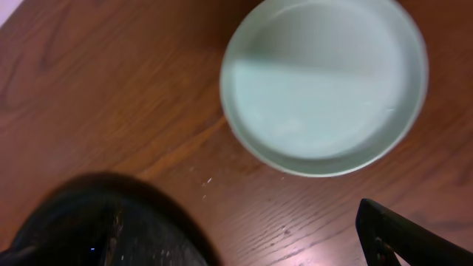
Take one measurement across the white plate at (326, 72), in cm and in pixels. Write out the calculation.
Actual size ≈ 19.2 cm
Edge pixels: (220, 88), (426, 88)
Size in the image = 426 - 220 = 206 px
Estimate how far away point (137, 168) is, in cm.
31.9
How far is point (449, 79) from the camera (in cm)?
22.7
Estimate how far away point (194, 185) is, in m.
0.298
